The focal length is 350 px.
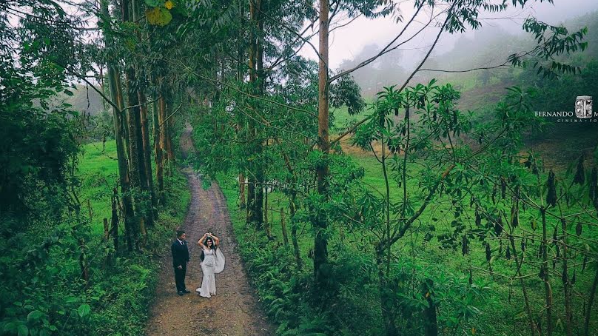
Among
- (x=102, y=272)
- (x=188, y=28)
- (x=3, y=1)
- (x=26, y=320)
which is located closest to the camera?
(x=26, y=320)

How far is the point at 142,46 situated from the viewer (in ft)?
31.9

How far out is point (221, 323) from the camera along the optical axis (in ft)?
24.9

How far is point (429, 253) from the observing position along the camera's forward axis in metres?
11.4

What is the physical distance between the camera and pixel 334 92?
12460 millimetres

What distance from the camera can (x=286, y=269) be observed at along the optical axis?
378 inches

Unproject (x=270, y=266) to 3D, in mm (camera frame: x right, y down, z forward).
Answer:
(-812, 2819, 9981)

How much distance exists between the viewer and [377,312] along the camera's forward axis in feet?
22.6

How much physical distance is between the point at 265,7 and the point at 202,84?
3.48 meters

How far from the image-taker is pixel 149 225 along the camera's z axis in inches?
511

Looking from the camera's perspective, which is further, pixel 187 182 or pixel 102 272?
pixel 187 182

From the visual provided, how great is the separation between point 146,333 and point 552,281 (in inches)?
428

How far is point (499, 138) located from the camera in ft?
16.1

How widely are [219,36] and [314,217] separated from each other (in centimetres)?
503

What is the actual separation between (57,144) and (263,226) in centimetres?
886

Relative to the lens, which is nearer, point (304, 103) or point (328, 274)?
point (328, 274)

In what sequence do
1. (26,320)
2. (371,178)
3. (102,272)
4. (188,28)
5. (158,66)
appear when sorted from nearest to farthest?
(26,320) < (188,28) < (102,272) < (158,66) < (371,178)

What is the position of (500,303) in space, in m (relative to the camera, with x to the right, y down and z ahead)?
(5.08, 3.40, 8.58)

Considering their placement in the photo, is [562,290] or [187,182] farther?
[187,182]

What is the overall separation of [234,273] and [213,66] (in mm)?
6326

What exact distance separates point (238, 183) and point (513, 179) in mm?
6515

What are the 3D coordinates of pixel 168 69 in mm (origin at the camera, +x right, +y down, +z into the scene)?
(-4267, -3207, 11549)

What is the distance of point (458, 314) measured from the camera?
13.9 feet
